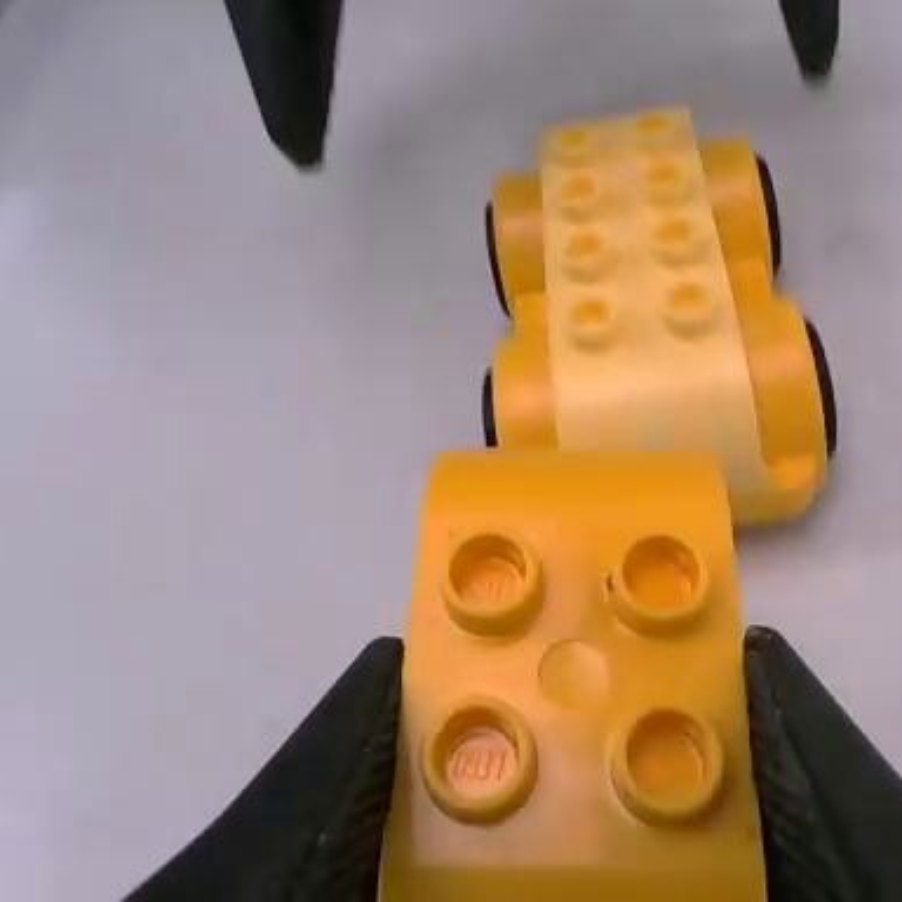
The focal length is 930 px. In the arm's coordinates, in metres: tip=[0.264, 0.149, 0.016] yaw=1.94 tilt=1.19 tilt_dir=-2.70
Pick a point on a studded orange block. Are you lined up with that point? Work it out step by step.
Studded orange block: pixel (576, 672)
Going straight down, the gripper lands at: (570, 686)
Error right in the picture ≈ 0.003 m
Error up in the picture ≈ -0.004 m
Picture right, in the arm's axes = (cos(yaw), sin(yaw)) = (cos(1.94), sin(1.94)) = (-0.361, 0.933)
Picture up, in the arm's axes = (-sin(yaw), cos(yaw)) = (-0.933, -0.361)
Move = error right × picture right + error up × picture up = 0.003 × (-0.361, 0.933) + (-0.004) × (-0.933, -0.361) = (0.003, 0.004) m
Target = tip + move = (0.264, 0.149) + (0.003, 0.004) = (0.267, 0.153) m
Length of the move = √(0.003² + 0.004²) = 0.005 m
Lined up (within 0.02 m)? 0.005 < 0.02, so yes
